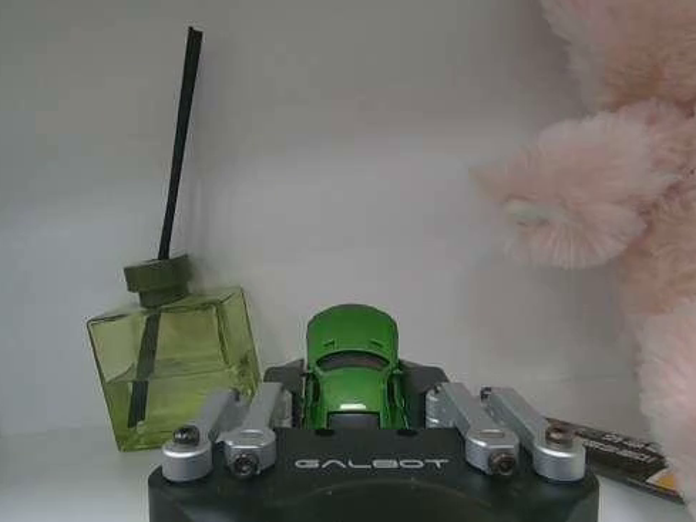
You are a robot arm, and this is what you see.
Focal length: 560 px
Find the distance between point (468, 198) and the camera. I need it in cm.
31.6 cm
Distance of the green diffuser bottle at (170, 359) relative to point (468, 198) (cm)?
19.2 cm
camera to point (383, 208) distance pls
I need it in cm.
32.5 cm
Tell me the distance between point (383, 208) and point (50, 256). I need it in cm.
22.7 cm
Range to point (400, 299) (cm)?
33.3 cm
Can you tell how far the green diffuser bottle at (170, 359) is from the camera (cm)?
31.4 cm
